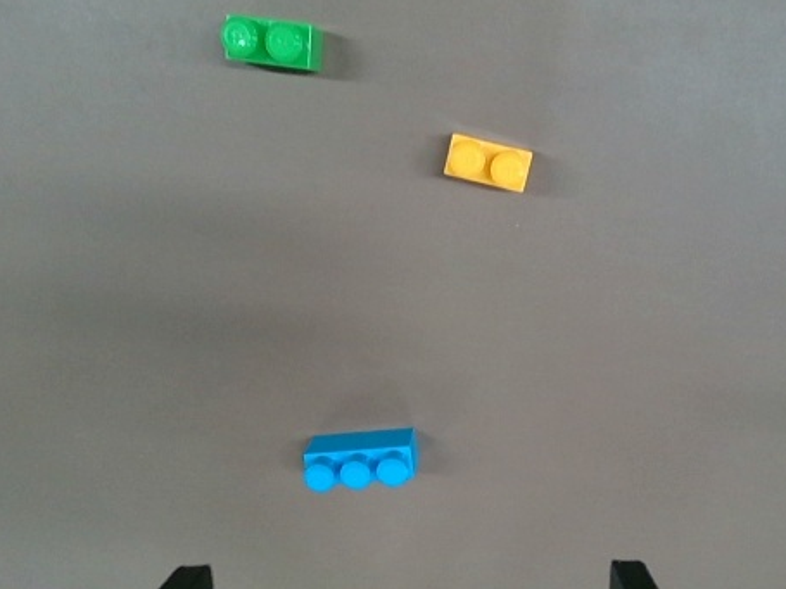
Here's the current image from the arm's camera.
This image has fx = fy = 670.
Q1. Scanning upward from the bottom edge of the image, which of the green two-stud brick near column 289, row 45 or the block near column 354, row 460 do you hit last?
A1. the green two-stud brick

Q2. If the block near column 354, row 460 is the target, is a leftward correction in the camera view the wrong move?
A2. no

